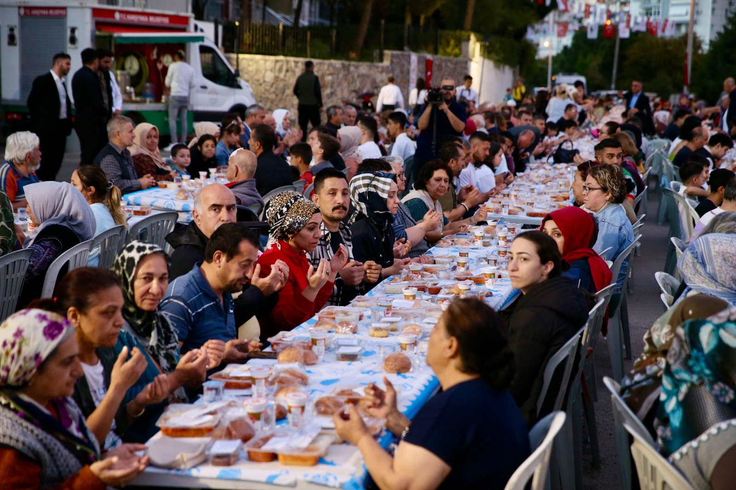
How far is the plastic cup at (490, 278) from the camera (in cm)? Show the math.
Endpoints: (488, 266), (492, 287)
True span: about 14.0 cm
Apparent span = sqrt((492 - 488)^2 + (287 - 266)^2) = 21 px
Focal length: about 750 px
Distance from the camera = focal length * true span / apparent span = 750 * 14.0 / 21 = 500.0 cm
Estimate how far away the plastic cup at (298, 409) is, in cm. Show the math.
Endpoints: (296, 391), (296, 427)
True span: about 13.1 cm
Apparent span = 427 - 391 = 36 px
Distance from the camera = focal length * true span / apparent span = 750 * 13.1 / 36 = 272.9 cm
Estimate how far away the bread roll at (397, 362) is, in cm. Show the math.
Endpoints: (383, 362), (411, 362)
True span: about 12.0 cm
Apparent span = 411 - 383 = 28 px
Distance from the camera = focal length * true span / apparent span = 750 * 12.0 / 28 = 321.4 cm
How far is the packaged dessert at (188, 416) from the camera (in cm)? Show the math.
Endpoints: (157, 422), (220, 418)
True span: about 22.0 cm
Apparent span = sqrt((220 - 157)^2 + (422 - 418)^2) = 63 px
Distance from the camera = focal length * true span / apparent span = 750 * 22.0 / 63 = 261.9 cm
